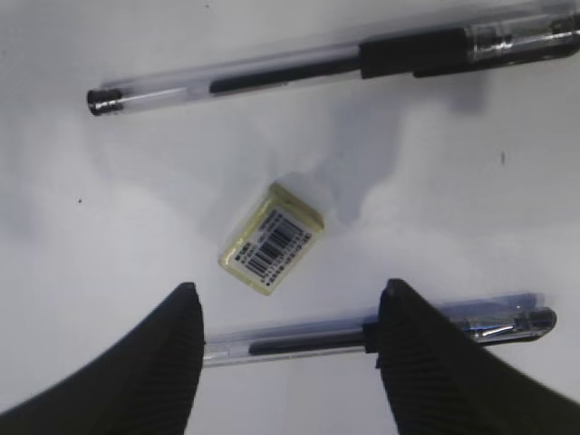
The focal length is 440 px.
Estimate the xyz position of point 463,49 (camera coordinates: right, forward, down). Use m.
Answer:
(0.049, 0.129, -0.043)

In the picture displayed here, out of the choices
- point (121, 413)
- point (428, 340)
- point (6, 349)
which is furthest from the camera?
point (6, 349)

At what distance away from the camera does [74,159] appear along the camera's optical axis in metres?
0.149

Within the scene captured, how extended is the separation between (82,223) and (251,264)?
6.2 centimetres

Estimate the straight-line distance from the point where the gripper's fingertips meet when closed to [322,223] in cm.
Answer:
3.5

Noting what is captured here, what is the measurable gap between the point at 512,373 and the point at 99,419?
0.065 m

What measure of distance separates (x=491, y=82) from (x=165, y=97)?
101mm

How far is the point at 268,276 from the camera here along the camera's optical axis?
0.492 feet

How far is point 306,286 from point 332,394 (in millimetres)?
51

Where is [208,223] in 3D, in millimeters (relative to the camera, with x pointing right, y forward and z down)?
(-29, 156, 8)

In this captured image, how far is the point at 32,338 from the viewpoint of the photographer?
0.577ft

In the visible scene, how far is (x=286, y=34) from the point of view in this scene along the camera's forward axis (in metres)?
0.134

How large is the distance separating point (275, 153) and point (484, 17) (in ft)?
0.243

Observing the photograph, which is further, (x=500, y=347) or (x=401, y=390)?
(x=500, y=347)

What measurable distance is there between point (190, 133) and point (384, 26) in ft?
0.224

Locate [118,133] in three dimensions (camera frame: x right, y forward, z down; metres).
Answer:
(-0.056, 0.146, -0.022)

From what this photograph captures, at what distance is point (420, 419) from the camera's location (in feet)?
0.289

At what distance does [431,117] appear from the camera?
0.142m

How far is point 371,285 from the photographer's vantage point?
6.45 inches

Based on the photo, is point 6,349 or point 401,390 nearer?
point 401,390

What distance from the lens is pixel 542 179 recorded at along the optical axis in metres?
0.148

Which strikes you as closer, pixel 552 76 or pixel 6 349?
pixel 552 76

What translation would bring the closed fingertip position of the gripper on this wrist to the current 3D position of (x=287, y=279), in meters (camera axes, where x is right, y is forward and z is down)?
(0.000, 0.043, 0.004)

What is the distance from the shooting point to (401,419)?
10.1cm

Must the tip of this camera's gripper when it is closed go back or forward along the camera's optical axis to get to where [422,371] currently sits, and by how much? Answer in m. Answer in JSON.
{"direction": "back", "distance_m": 0.035}

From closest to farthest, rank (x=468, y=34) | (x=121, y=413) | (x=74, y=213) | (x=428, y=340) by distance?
1. (x=121, y=413)
2. (x=428, y=340)
3. (x=468, y=34)
4. (x=74, y=213)

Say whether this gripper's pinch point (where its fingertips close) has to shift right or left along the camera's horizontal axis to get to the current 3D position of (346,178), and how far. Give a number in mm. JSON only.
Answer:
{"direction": "right", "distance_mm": 20}
